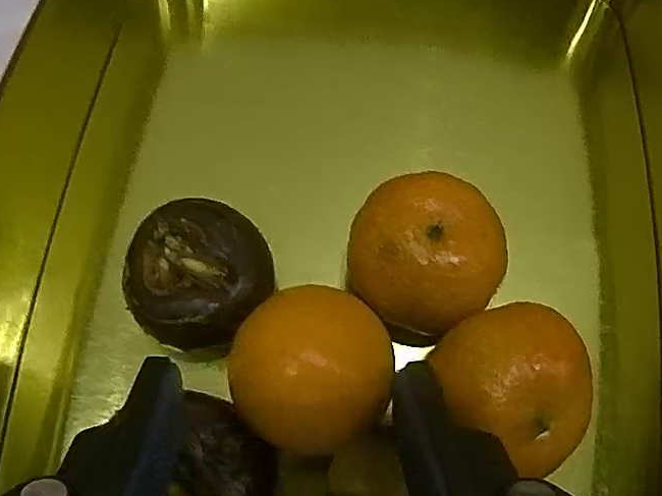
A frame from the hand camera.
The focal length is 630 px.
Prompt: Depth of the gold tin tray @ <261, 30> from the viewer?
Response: Its depth is about 19.7 cm.

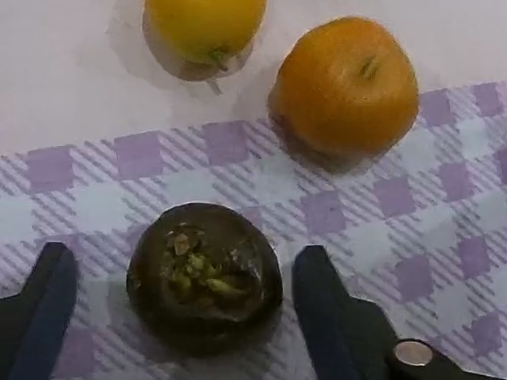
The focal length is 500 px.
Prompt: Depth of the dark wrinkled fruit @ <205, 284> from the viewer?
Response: Its depth is about 11.1 cm.

